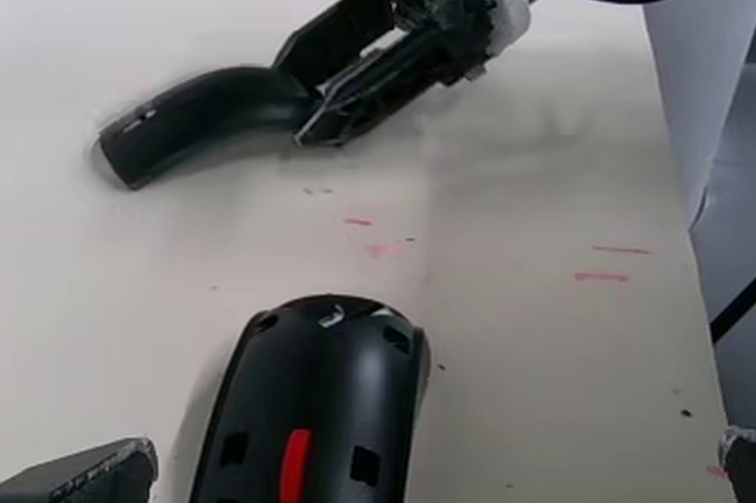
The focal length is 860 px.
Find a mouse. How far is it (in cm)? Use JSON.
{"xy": [313, 415], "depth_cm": 24.0}
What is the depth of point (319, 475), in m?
0.231
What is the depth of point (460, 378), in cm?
29.0
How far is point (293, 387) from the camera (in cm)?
24.6
